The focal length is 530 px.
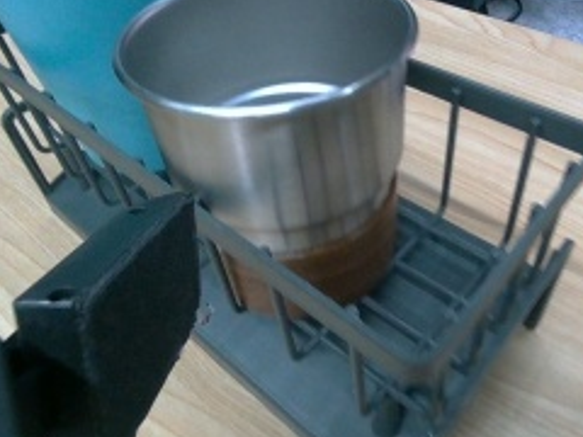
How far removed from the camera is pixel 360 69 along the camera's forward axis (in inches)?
6.76

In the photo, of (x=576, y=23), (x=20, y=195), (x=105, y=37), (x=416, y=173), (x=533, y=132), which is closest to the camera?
(x=533, y=132)

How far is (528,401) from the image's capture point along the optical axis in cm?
19.0

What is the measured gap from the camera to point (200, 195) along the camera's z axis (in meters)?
0.144

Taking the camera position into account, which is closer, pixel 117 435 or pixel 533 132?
pixel 117 435

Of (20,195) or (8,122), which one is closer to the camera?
(8,122)

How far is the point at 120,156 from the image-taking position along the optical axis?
6.22 inches

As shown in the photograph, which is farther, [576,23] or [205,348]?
[576,23]

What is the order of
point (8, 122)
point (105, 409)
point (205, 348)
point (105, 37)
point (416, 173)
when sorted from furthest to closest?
point (416, 173) → point (8, 122) → point (205, 348) → point (105, 37) → point (105, 409)

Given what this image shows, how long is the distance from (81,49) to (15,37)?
26mm

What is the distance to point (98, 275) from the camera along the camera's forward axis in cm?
6.8

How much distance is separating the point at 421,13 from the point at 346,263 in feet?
1.062

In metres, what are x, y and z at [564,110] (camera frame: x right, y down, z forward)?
(0.168, -0.067, 0.305)

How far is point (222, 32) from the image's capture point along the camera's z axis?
0.570 ft

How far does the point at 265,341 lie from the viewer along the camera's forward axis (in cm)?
20.3

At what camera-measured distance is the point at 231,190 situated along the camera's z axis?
0.439ft

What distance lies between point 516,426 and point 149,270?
6.42 inches

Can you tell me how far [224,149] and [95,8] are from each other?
0.085 meters

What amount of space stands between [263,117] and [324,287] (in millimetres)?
67

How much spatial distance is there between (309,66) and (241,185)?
0.071 meters

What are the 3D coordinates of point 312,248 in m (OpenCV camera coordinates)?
(0.006, 0.008, 0.151)

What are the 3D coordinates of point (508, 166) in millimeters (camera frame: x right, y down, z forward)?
(120, -29, 278)

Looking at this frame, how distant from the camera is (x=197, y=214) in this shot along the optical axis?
136 millimetres
